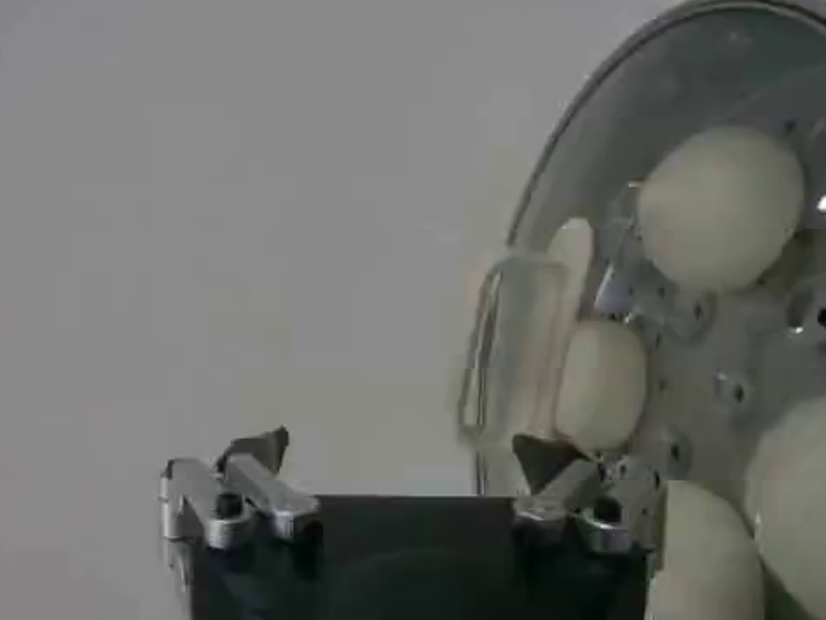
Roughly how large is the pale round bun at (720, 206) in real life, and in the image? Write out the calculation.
Real size ~ 7.6 cm
Edge pixels: (658, 165), (781, 248)
Size in pixels = sqrt((781 - 658)**2 + (248 - 165)**2) = 148 px
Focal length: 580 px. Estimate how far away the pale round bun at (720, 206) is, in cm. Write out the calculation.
Depth = focal length * real size / size in pixels = 580 * 7.6 / 148 = 29.8 cm
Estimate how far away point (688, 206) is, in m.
0.292
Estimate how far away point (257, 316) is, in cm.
56.7
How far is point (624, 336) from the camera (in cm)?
33.3
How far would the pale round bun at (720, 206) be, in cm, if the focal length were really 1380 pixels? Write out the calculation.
Depth = focal length * real size / size in pixels = 1380 * 7.6 / 148 = 70.9 cm
